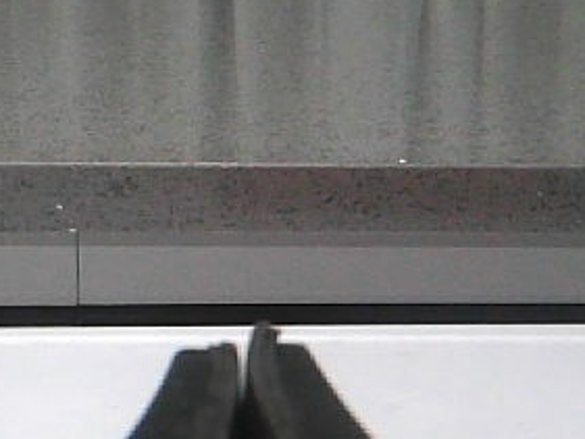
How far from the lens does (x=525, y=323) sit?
0.611 meters

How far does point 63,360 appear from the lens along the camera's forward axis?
1.767 feet

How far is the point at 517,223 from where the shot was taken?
0.572 metres

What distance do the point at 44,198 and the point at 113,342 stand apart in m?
0.088

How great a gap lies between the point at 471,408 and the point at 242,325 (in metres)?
0.144

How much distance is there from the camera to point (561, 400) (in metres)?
0.527

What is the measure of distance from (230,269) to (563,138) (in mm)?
213

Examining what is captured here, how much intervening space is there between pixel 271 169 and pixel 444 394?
14.6cm

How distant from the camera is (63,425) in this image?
0.484 meters

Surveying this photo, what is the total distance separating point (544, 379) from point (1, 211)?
30.0 centimetres

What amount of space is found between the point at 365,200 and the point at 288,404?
46.2 centimetres

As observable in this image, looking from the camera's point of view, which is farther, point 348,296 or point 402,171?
point 348,296

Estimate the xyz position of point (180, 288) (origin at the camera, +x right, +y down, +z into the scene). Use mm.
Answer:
(-64, 39, 582)

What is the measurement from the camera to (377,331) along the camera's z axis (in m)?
0.586

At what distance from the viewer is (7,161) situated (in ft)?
1.760

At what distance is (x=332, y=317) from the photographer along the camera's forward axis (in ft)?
1.966

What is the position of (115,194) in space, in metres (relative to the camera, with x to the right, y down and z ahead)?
(-0.095, -0.013, 0.544)

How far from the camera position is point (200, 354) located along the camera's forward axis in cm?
11.4

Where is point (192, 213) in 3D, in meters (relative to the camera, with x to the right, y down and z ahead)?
(-0.054, -0.003, 0.552)
